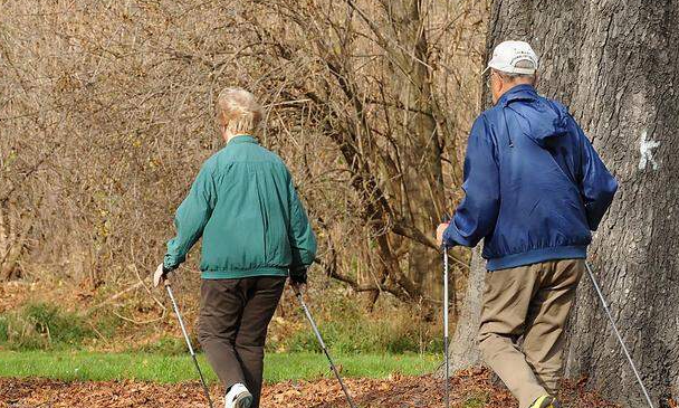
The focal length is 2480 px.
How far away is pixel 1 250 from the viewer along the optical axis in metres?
39.4

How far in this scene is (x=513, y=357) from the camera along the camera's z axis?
1125 cm

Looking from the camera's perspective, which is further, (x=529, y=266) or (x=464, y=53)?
(x=464, y=53)

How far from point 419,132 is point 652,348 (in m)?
12.2

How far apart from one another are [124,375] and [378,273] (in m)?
7.96

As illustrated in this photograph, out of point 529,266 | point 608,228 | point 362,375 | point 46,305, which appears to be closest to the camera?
point 529,266

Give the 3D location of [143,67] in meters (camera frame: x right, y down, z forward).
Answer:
(-1.74, -1.21, 22.05)

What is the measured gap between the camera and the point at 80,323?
3108 cm

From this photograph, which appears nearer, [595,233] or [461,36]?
[595,233]

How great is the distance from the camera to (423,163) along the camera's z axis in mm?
25951

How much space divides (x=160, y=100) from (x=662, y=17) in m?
8.81

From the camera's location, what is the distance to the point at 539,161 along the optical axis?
1110 cm

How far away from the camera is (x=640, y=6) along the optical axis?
529 inches

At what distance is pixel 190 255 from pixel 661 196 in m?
11.5

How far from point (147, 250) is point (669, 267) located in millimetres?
11338

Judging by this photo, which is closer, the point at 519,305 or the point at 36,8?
the point at 519,305

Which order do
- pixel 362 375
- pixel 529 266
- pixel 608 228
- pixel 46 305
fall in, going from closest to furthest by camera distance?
pixel 529 266 → pixel 608 228 → pixel 362 375 → pixel 46 305

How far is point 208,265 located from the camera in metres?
13.0

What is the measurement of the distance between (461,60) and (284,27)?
3.11 meters

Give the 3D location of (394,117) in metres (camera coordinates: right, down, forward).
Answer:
(0.56, -0.88, 25.25)

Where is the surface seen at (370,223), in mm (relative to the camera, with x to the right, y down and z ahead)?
(311, 193, 25141)

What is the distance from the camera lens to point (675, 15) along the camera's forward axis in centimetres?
1360

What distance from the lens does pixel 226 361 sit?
509 inches
